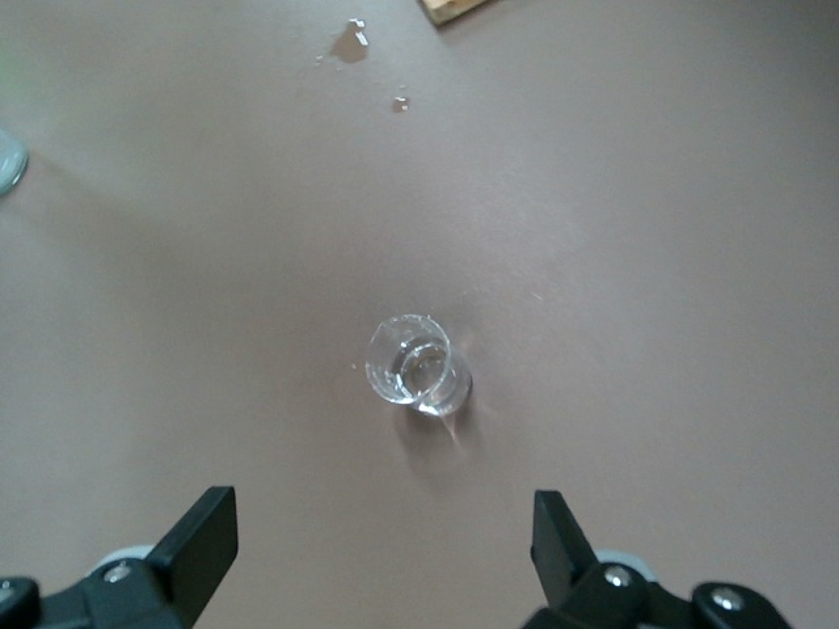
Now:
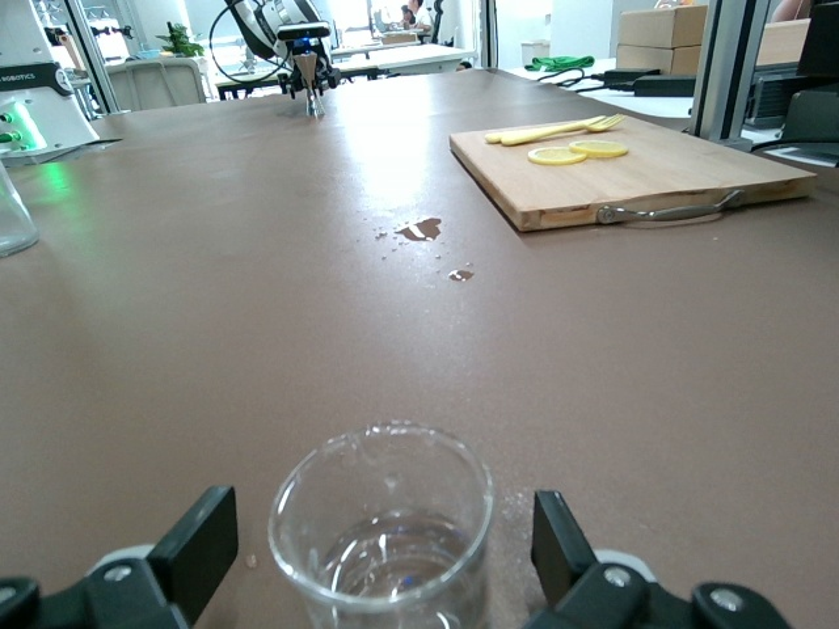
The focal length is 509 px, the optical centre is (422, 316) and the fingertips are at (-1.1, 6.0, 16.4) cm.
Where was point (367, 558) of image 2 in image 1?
[410, 361]
